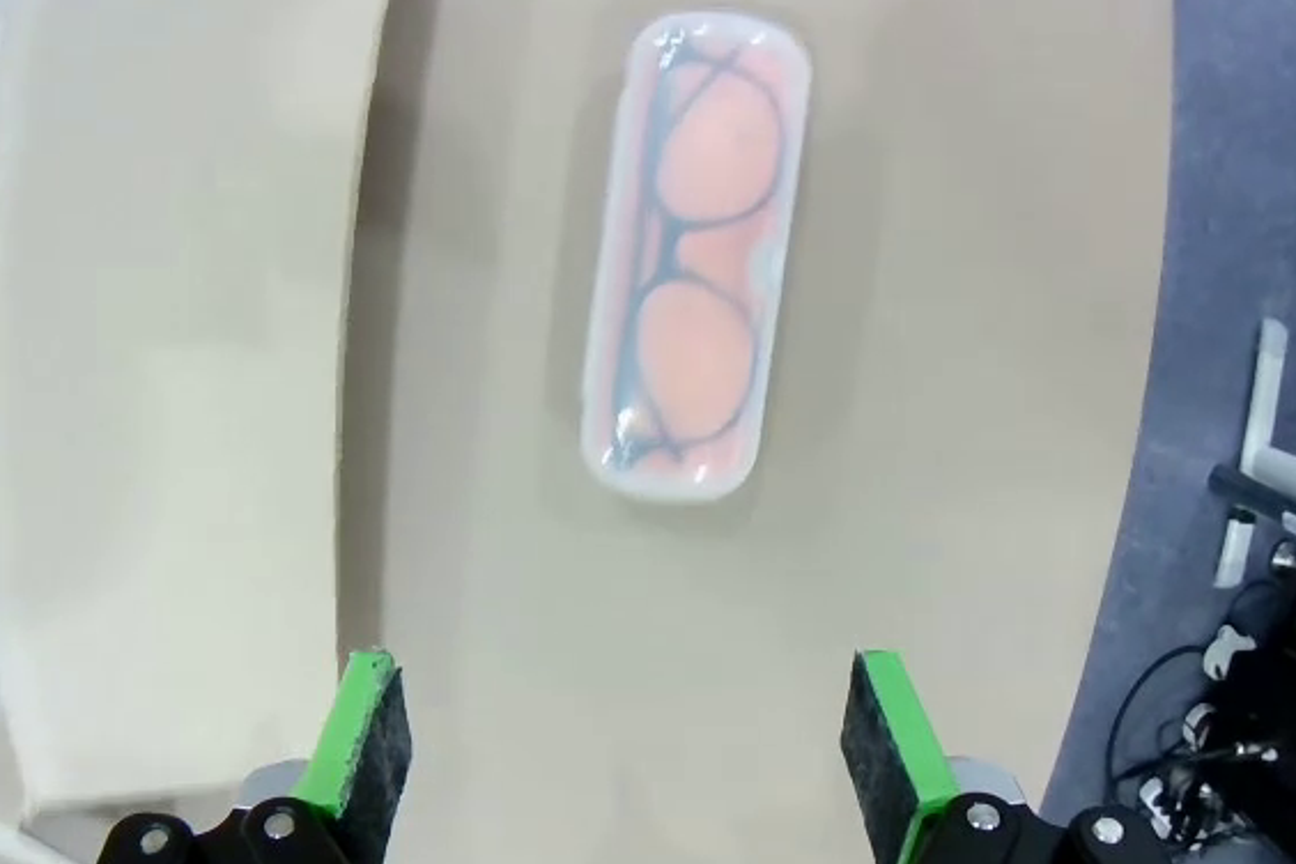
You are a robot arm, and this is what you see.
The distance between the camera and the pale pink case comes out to 0.286 m.
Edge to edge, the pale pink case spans 0.065 m.
